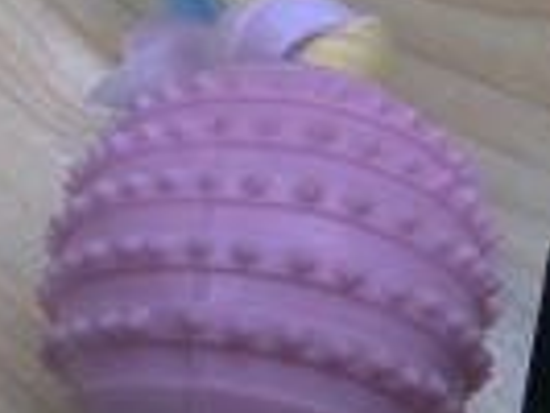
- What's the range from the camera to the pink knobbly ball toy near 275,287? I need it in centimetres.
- about 9.0 centimetres
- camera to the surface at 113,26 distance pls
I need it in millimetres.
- about 163 millimetres
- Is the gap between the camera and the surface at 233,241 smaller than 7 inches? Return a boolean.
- true
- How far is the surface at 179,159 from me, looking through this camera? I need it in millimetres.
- about 93 millimetres
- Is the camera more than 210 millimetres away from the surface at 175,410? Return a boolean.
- false
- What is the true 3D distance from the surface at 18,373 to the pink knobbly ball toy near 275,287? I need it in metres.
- about 0.064 metres
